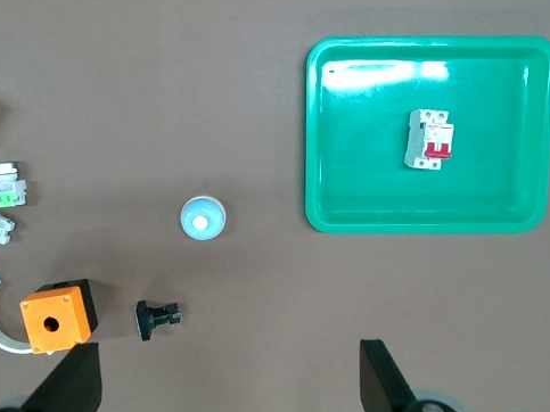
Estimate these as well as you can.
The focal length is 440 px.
Not the pixel distance, the real one: how far is the spot at pixel x=505, y=180 from the spot at pixel x=273, y=214? (in centimeters) Just the number.
=> 33.4
How far does the spot at pixel x=473, y=382 lie from the point of view of this shot? (in centimeters) Just the number.
=> 69.8
I want to know how far the spot at pixel x=540, y=129 is from the camera. (in centimeters) Just the number.
=> 60.5
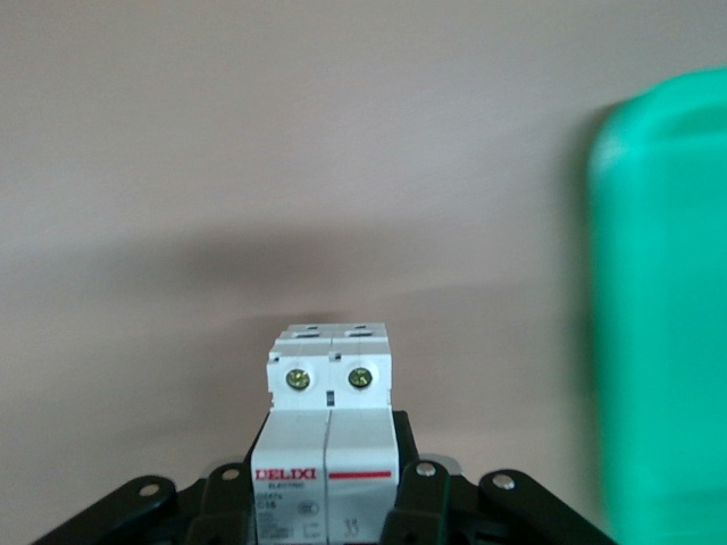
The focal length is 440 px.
Not the pixel distance, the real one: how far is the spot at pixel x=515, y=500 from the spot at pixel x=623, y=354? (in centimeters) Just the number.
=> 13.5
How far does the spot at pixel x=640, y=278 lie from the point of view of this shot? (in centimeters) Just the number.
=> 19.5
I want to know how far the spot at pixel x=64, y=84 is from the camera. (in centimeters) Just the number.
=> 19.9
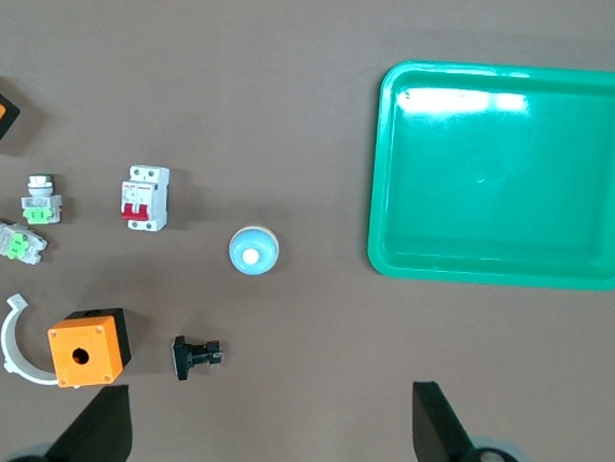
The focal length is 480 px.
Not the pixel distance, the real one: how far is the spot at pixel x=511, y=20 from the spot at pixel x=296, y=298? (in centimeters) Just the number.
=> 43.9
How far does the spot at pixel x=296, y=298 lie from the point of view of this shot? (in centimeters) Just the number.
=> 64.6
I want to know how far the spot at pixel x=313, y=350 is from the camera. (in centimeters) Just the number.
=> 65.9
